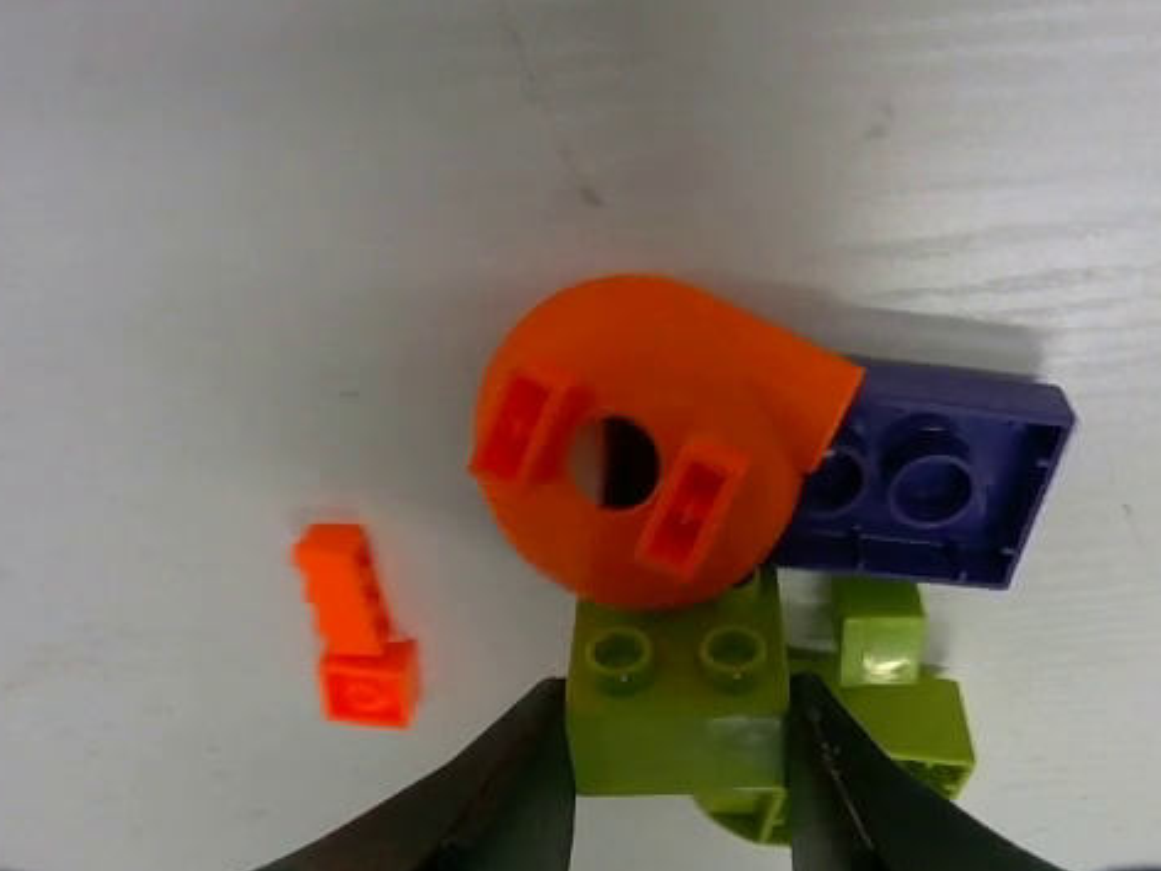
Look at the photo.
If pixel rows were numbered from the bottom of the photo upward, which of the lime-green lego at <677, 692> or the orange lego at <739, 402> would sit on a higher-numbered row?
The orange lego.
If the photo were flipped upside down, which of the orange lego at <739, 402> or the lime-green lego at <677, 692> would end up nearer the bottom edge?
The orange lego.
